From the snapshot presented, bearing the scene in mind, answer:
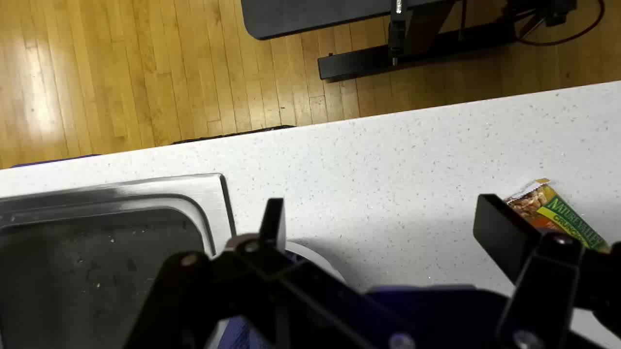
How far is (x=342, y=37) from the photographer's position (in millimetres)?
1243

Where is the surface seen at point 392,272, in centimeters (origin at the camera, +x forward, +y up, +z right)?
(41.5, -11.9, 9.2)

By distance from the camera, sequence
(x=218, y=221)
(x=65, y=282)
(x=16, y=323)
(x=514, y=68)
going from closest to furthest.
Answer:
(x=218, y=221), (x=16, y=323), (x=65, y=282), (x=514, y=68)

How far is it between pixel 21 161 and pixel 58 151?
0.197 metres

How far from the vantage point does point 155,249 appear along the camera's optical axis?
0.617 metres

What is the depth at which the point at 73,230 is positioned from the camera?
0.634 meters

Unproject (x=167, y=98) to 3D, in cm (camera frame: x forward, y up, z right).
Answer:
(137.8, 28.2, -56.9)

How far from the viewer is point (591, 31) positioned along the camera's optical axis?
3.637 feet

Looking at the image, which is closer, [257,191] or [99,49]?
[257,191]

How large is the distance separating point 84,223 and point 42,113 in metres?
1.174

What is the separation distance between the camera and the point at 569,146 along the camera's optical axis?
1.212 feet

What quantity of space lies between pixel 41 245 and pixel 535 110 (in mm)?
777

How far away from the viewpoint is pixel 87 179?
481 mm

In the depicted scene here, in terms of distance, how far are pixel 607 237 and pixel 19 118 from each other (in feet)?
6.420

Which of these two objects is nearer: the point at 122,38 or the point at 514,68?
the point at 514,68

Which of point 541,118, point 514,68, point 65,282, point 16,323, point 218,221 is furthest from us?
point 514,68

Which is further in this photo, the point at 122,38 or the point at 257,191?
the point at 122,38

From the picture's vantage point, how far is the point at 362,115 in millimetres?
1256

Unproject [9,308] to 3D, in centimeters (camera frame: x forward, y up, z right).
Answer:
(57.0, -22.2, -48.9)

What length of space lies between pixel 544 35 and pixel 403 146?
106.0 centimetres

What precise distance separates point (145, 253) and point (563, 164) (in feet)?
2.067

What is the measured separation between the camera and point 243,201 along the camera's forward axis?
1.449 ft

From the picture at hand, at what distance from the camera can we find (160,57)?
1.367m
